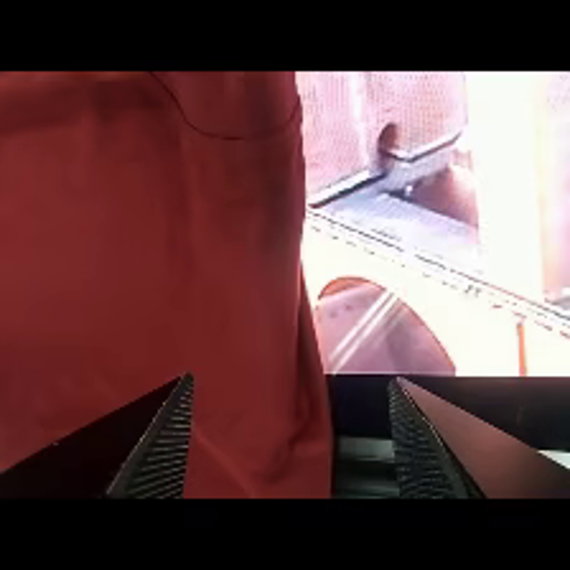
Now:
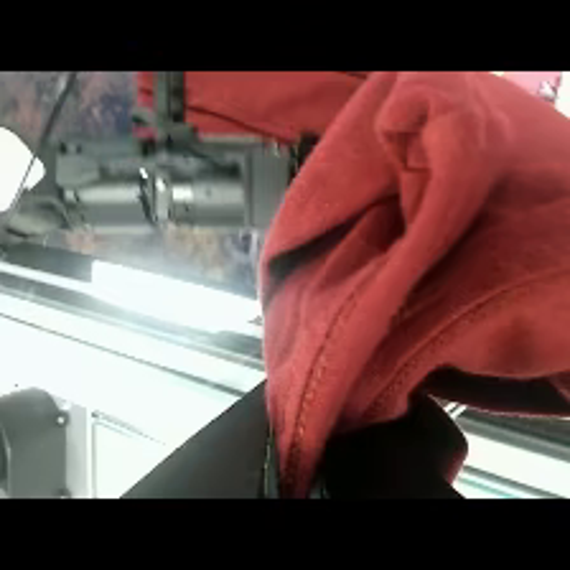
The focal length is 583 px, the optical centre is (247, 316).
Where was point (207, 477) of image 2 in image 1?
on the gripper
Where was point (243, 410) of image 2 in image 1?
on the gripper
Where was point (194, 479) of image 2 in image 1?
on the gripper
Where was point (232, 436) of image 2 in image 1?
on the gripper
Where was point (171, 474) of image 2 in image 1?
on the gripper
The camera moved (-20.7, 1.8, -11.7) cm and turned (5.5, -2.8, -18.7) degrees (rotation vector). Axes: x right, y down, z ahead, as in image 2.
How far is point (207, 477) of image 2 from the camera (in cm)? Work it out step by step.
Same point in image 1: it moves with the camera, so can't triangulate
Estimated depth ~ 11.0 cm
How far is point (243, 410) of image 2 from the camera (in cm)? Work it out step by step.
Same point in image 1: it moves with the camera, so can't triangulate
Estimated depth ~ 14.6 cm
